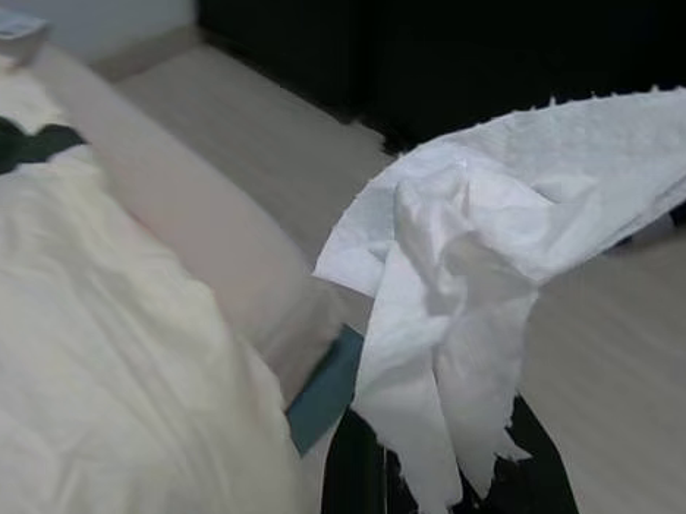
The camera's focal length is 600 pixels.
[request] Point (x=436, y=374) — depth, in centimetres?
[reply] 7.2 centimetres
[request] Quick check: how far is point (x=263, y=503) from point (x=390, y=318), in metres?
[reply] 0.453 metres
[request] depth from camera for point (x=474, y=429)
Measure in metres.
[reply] 0.071 metres
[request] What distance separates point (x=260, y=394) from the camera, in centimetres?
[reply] 47.6 centimetres
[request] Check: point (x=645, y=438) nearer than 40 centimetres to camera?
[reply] no
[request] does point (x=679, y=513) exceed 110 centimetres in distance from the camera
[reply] no
